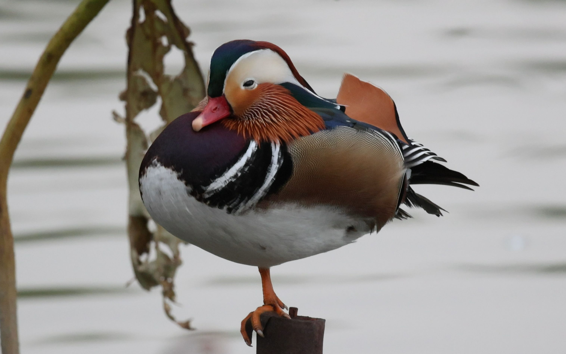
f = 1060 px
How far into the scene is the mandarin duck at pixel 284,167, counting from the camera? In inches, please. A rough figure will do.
The camera is 36 inches from the mandarin duck at pixel 284,167.
